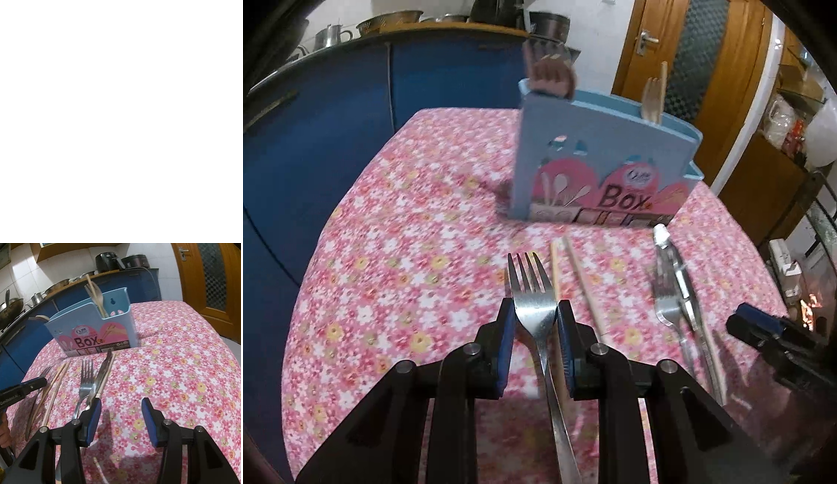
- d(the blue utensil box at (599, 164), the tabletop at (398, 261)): 7 inches
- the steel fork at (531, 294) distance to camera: 5 inches
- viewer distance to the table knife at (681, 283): 7 inches
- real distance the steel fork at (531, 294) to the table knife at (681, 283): 5 inches
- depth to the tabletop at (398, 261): 6 inches
